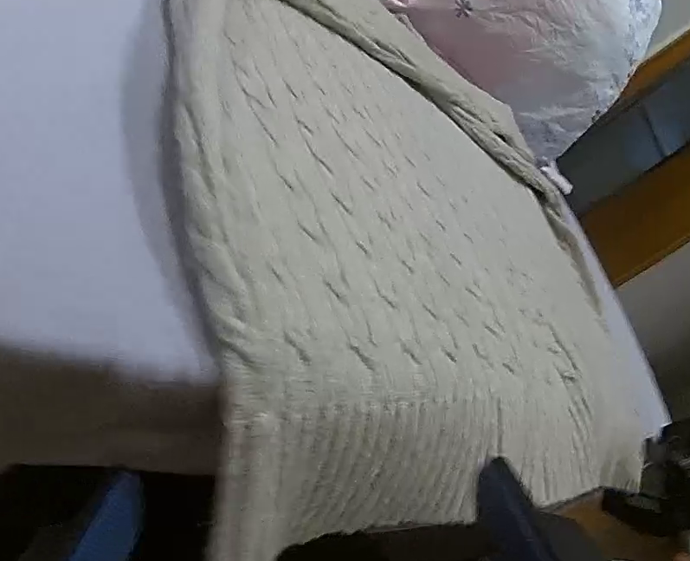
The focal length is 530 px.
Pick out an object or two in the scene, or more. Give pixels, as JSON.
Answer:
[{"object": "cream cable-knit sweater", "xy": [382, 251]}]

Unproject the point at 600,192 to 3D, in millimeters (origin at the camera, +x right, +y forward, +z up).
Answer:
(991, 1896, 358)

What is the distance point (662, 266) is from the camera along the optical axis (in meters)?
1.741

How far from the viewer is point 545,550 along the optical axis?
3.05 inches

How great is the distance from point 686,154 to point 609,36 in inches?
56.50

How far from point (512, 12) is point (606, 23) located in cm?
17.2

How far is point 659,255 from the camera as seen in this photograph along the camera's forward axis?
1.690m

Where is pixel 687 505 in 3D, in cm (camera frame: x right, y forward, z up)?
(23.9, 28.8, -14.6)

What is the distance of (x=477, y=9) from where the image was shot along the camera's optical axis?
1.767ft

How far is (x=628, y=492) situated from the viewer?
0.977 ft

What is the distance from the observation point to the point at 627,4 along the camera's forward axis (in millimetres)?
615

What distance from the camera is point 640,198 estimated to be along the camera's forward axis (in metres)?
1.813

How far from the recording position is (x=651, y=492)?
0.296m
